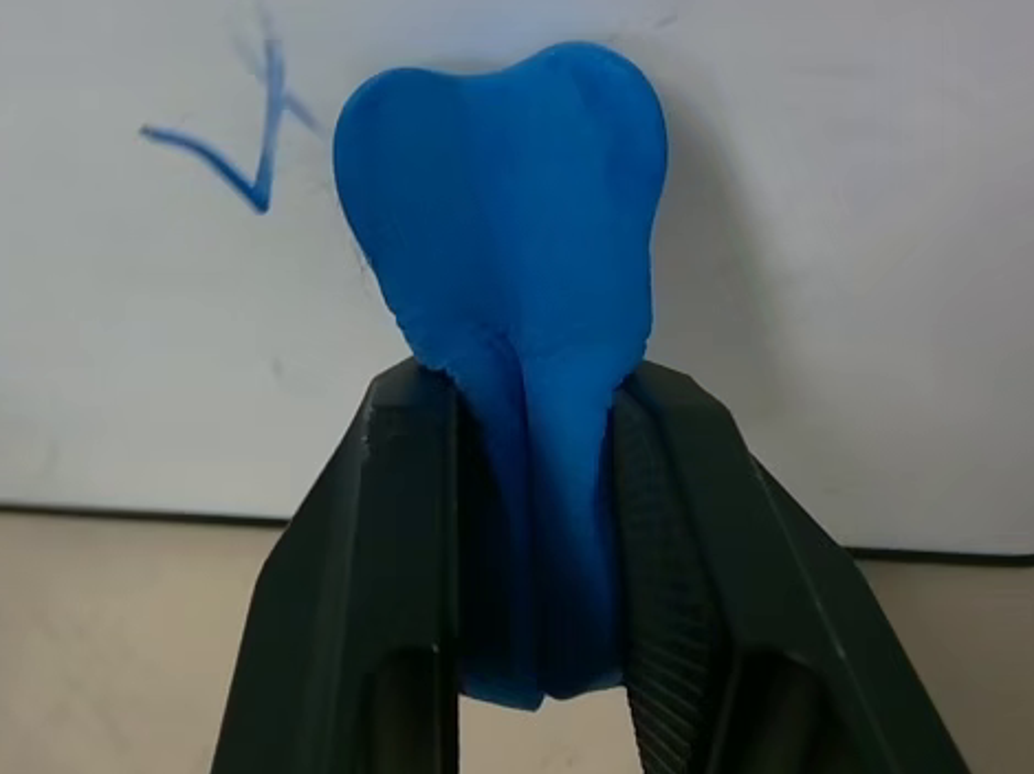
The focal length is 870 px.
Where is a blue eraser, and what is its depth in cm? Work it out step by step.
Position in the image: (498, 192)
Edge pixels: (488, 73), (581, 691)
Apparent size = sqrt((581 - 488)**2 + (691 - 73)**2) = 625 px
Physical size ~ 6.1 cm
Depth = focal length * physical size / apparent size = 870 * 6.1 / 625 = 8.5 cm
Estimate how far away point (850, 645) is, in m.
0.060
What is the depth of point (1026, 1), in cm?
8.2
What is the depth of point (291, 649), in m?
0.061
